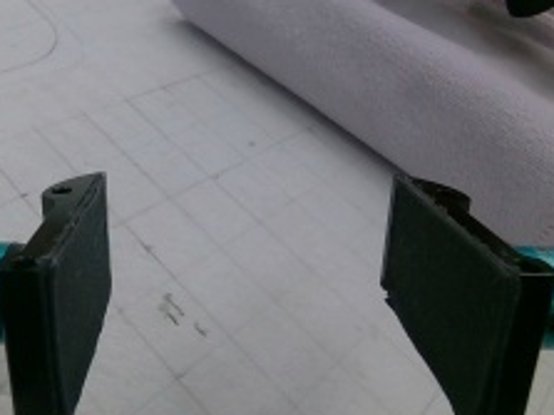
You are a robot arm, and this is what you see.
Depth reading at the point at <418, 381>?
~16.2 centimeters

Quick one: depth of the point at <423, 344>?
~9.5 centimeters

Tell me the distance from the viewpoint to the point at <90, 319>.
~8.6 centimeters

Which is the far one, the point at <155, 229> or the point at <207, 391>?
The point at <155, 229>

